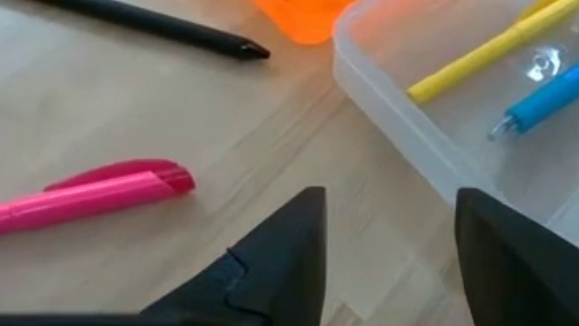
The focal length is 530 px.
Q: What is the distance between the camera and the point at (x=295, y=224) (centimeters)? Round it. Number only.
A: 9
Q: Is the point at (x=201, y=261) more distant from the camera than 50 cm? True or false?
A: false
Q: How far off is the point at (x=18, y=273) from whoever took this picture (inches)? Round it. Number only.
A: 8
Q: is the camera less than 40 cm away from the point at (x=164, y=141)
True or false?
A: true
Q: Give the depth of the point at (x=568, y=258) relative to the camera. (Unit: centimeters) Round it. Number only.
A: 7
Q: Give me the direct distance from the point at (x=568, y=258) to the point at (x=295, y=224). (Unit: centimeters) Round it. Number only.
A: 4
